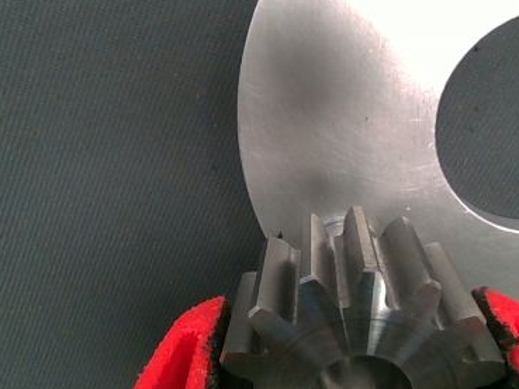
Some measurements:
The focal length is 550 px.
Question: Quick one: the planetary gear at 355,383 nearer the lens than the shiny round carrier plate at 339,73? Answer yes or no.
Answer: yes

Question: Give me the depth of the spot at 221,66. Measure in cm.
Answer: 11.6 cm

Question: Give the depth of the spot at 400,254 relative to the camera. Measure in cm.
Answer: 8.4 cm

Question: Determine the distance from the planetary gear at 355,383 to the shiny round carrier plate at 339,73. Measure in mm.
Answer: 59 mm

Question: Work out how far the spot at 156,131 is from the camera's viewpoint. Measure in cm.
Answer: 12.2 cm

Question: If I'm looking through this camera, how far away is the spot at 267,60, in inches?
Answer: 4.3 in

